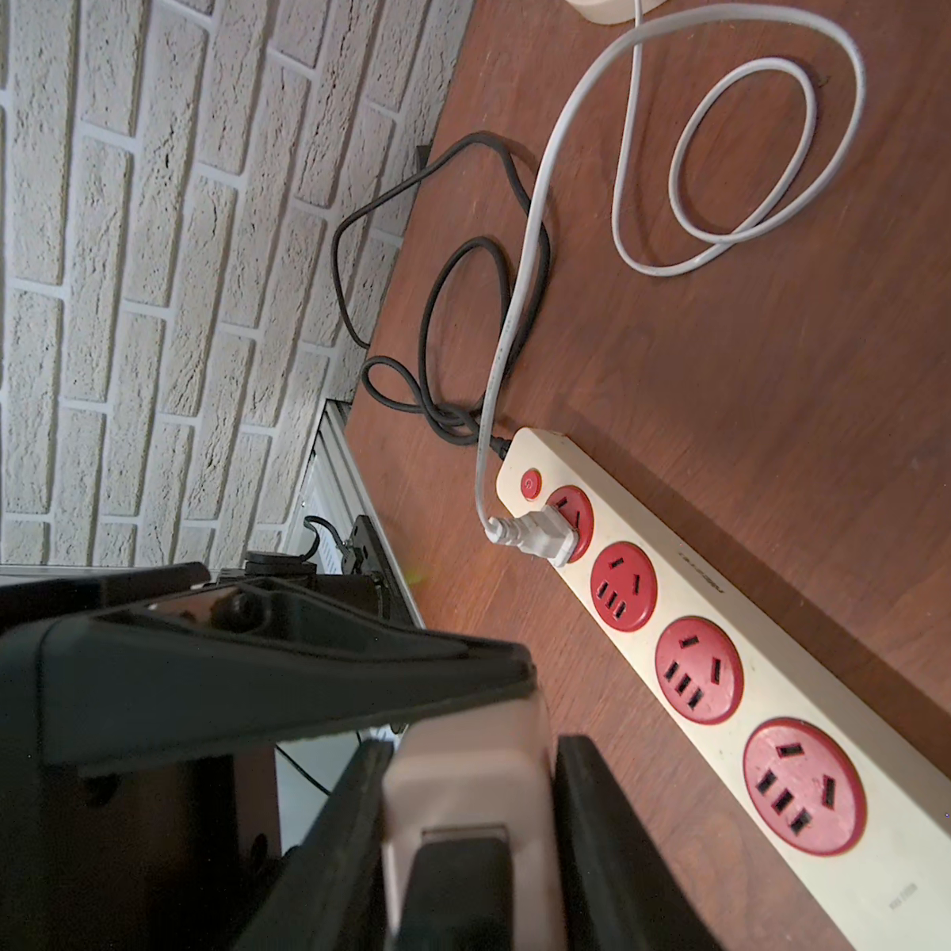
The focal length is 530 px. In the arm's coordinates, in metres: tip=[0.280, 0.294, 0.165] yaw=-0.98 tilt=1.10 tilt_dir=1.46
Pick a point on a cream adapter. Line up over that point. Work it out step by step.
Cream adapter: at (454, 823)
Going straight down, the gripper lands at: (869, 670)
Gap right in the image ≈ 0.021 m, after correcting for the viewing angle (in raw pixels, the point is left of the landing spot)
Gap up in the image ≈ 0.004 m
Image right, in the arm's axes = (cos(yaw), sin(yaw)) = (cos(-0.98), sin(-0.98)) = (0.557, -0.830)
Image up, in the arm's axes = (-sin(yaw), cos(yaw)) = (0.830, 0.557)
Move = gap right × image right + gap up × image up = 0.021 × (0.557, -0.830) + 0.004 × (0.830, 0.557) = (0.015, -0.015) m
Target = tip + move = (0.280, 0.294) + (0.015, -0.015) = (0.295, 0.279) m
Length of the move = √(0.015² + (-0.015)²) = 0.021 m
Lined up before moving (within 0.02 m)? 0.021 ≥ 0.02, so no
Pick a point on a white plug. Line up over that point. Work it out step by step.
White plug: at (541, 534)
Going straight down, the gripper lands at: (869, 670)
Gap right in the image ≈ -0.118 m
Gap up in the image ≈ 0.045 m
Image right, in the arm's axes = (cos(yaw), sin(yaw)) = (cos(-0.98), sin(-0.98)) = (0.557, -0.830)
Image up, in the arm's axes = (-sin(yaw), cos(yaw)) = (0.830, 0.557)
Move = gap right × image right + gap up × image up = -0.118 × (0.557, -0.830) + 0.045 × (0.830, 0.557) = (-0.028, 0.123) m
Target = tip + move = (0.280, 0.294) + (-0.028, 0.123) = (0.252, 0.417) m
Length of the move = √((-0.028)² + 0.123²) = 0.126 m
Lined up before moving (within 0.02 m)? 0.126 ≥ 0.02, so no
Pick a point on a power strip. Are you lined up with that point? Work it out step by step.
Power strip: at (691, 570)
Going straight down, the gripper lands at: (869, 670)
Gap right in the image ≈ -0.054 m
Gap up in the image ≈ 0.031 m
Image right, in the arm's axes = (cos(yaw), sin(yaw)) = (cos(-0.98), sin(-0.98)) = (0.557, -0.830)
Image up, in the arm's axes = (-sin(yaw), cos(yaw)) = (0.830, 0.557)
Move = gap right × image right + gap up × image up = -0.054 × (0.557, -0.830) + 0.031 × (0.830, 0.557) = (-0.004, 0.062) m
Target = tip + move = (0.280, 0.294) + (-0.004, 0.062) = (0.276, 0.356) m
Length of the move = √((-0.004)² + 0.062²) = 0.062 m
Lined up (within 0.02 m)? 0.062 ≥ 0.02, so no
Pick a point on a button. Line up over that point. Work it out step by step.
Button: at (529, 483)
Going straight down, the gripper lands at: (869, 670)
Gap right in the image ≈ -0.149 m
Gap up in the image ≈ 0.074 m
Image right, in the arm's axes = (cos(yaw), sin(yaw)) = (cos(-0.98), sin(-0.98)) = (0.557, -0.830)
Image up, in the arm's axes = (-sin(yaw), cos(yaw)) = (0.830, 0.557)
Move = gap right × image right + gap up × image up = -0.149 × (0.557, -0.830) + 0.074 × (0.830, 0.557) = (-0.022, 0.165) m
Target = tip + move = (0.280, 0.294) + (-0.022, 0.165) = (0.258, 0.459) m
Length of the move = √((-0.022)² + 0.165²) = 0.166 m
Lined up before moving (within 0.02 m)? 0.166 ≥ 0.02, so no
